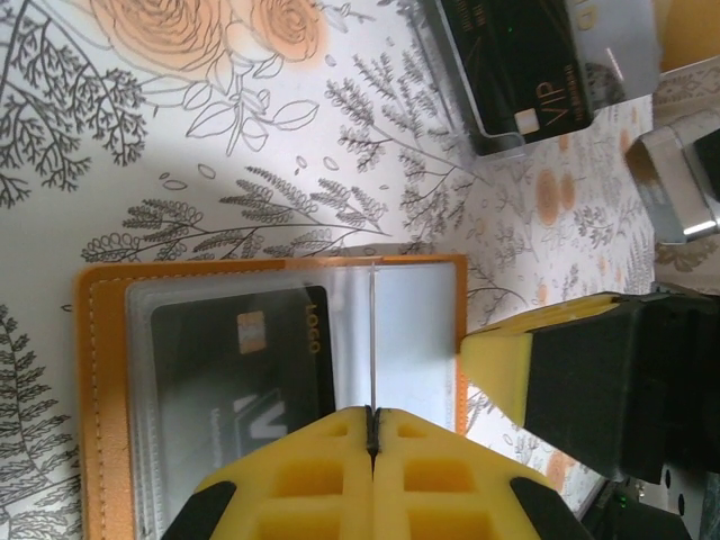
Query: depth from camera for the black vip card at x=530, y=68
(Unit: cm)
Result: about 18.9 cm
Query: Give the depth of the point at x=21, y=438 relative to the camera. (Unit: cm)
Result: about 9.4 cm
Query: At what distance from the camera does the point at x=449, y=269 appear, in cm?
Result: about 19.5 cm
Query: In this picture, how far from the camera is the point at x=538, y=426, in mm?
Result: about 156 mm
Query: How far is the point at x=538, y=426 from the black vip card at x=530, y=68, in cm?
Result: about 14.8 cm
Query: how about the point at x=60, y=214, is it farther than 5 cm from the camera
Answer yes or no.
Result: yes
